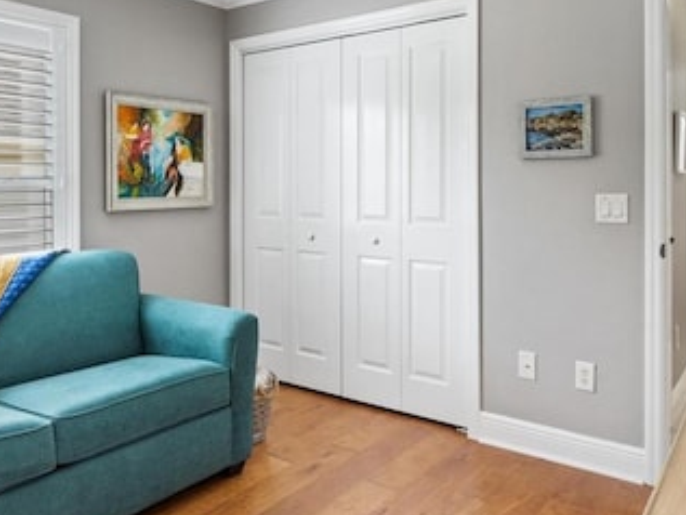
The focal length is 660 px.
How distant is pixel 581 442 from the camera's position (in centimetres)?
305

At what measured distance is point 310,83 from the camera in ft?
12.5

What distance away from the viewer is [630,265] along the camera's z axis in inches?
112

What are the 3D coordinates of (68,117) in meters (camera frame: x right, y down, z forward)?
(-1.40, -0.71, 3.24)

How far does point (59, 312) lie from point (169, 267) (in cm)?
111

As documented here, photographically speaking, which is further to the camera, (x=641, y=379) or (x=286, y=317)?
(x=286, y=317)

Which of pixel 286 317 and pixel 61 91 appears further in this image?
pixel 286 317

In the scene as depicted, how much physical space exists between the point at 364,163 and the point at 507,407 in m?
1.46

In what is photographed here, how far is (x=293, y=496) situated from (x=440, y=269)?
1346 mm

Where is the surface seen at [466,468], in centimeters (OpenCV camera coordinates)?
(53, 91, 302)

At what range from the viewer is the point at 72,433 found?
223 cm

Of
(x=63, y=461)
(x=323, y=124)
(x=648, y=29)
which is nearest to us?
(x=63, y=461)

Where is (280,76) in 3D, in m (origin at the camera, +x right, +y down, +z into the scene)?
(-0.39, -1.11, 3.94)

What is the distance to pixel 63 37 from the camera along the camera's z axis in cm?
319

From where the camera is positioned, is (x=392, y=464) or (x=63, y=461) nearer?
(x=63, y=461)

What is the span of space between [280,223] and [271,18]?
1.26 m

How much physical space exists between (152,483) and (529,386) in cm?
172

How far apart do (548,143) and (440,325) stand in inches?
42.7

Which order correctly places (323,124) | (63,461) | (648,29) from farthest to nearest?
1. (323,124)
2. (648,29)
3. (63,461)

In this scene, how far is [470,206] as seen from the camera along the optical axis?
10.7 ft

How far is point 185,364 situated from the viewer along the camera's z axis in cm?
276

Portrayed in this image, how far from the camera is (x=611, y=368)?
295 centimetres

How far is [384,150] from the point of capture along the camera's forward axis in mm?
3577
